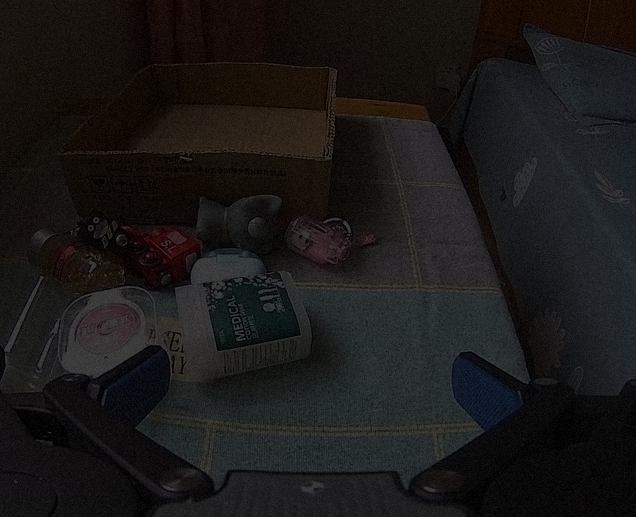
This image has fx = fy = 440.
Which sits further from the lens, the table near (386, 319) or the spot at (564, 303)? spot at (564, 303)
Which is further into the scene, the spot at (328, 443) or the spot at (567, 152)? spot at (567, 152)
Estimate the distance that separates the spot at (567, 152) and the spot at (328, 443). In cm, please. 82.8
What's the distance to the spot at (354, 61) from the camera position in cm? 146.9
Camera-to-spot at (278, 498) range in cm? 5.3
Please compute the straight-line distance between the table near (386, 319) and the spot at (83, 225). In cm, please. 25.7
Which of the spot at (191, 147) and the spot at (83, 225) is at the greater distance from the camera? spot at (191, 147)
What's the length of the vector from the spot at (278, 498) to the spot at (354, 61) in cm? 160.6
